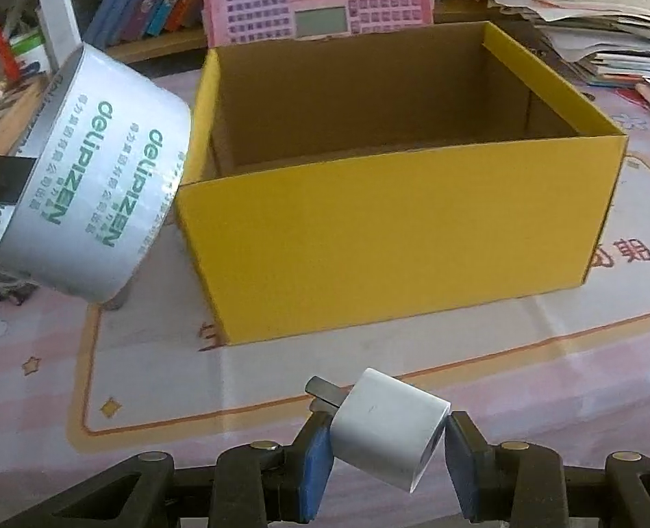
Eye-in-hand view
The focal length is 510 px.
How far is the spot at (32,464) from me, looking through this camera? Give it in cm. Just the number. 25.8
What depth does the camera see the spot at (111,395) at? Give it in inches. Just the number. 11.5
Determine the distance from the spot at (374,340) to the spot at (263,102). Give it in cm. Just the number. 23.5
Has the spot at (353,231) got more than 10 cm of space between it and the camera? Yep.
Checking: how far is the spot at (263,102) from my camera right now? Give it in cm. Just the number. 42.3
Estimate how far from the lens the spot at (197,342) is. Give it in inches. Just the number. 12.4
